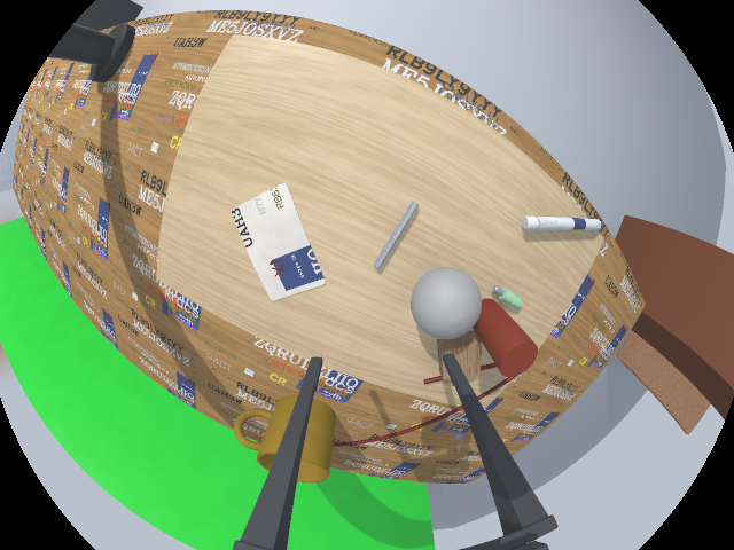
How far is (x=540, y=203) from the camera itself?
16.4cm

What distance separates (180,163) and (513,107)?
0.989 m

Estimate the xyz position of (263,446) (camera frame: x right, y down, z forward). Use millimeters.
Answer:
(-102, 169, 180)

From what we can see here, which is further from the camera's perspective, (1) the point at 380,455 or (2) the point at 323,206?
(1) the point at 380,455

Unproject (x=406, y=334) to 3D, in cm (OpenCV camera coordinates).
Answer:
(3.5, 5.3, 20.9)

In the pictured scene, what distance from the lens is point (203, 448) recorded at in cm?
32.1

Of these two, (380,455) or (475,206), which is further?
(380,455)

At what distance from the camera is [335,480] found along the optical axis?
40.8 centimetres

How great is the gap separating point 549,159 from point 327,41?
0.688 feet

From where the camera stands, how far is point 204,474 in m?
0.273

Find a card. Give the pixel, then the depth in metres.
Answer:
(278, 243), 0.180 metres

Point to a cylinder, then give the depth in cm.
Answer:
(505, 339), 14.4 cm

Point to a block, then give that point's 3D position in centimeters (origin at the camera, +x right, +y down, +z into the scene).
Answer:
(463, 352), at (8.5, 6.8, 19.3)

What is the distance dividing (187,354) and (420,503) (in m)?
0.638

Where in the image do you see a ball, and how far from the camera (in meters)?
(446, 303), 0.143 meters

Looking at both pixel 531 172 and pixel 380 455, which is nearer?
pixel 531 172

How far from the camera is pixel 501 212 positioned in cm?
16.9

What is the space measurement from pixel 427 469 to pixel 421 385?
0.243 metres

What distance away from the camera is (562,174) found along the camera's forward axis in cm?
15.4

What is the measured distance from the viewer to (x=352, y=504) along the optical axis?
36.3cm

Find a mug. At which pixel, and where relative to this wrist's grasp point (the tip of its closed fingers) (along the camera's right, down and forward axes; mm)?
(313, 442), offset (-62, 114, 57)

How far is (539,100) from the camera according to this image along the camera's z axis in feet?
1.936

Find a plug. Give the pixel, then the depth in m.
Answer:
(508, 297), 0.184 m
